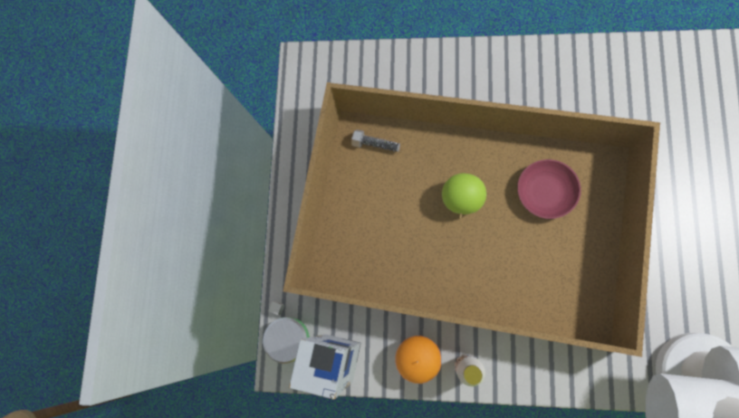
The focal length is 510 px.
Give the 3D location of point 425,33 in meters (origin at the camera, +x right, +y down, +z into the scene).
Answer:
(0.202, -0.633, 1.831)

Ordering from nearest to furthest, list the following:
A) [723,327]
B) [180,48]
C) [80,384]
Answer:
[723,327] → [180,48] → [80,384]

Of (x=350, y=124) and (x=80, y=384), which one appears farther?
(x=80, y=384)

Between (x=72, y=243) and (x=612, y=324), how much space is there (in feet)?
5.767

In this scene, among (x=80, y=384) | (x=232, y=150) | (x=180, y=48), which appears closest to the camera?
(x=180, y=48)

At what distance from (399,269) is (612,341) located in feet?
1.337

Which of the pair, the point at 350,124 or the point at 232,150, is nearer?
the point at 350,124

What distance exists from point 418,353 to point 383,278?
0.552ft

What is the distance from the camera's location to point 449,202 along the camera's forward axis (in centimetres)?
94.6

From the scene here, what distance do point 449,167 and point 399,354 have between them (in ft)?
1.241

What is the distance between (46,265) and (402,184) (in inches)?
58.18

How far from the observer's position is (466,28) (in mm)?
1816

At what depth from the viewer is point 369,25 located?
186.3cm

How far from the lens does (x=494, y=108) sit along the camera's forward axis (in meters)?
0.922

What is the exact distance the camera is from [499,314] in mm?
957

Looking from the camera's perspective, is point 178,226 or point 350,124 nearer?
point 350,124

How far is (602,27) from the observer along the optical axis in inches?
69.25

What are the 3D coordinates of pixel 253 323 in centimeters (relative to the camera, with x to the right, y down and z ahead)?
(-37.4, 36.9, 163.4)

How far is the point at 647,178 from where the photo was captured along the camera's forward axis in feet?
2.872

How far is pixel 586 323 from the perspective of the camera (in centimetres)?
93.7

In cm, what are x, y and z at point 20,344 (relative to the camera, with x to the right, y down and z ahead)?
(-121.6, 47.2, 177.1)

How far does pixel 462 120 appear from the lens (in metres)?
1.009

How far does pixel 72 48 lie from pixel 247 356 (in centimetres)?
140.1
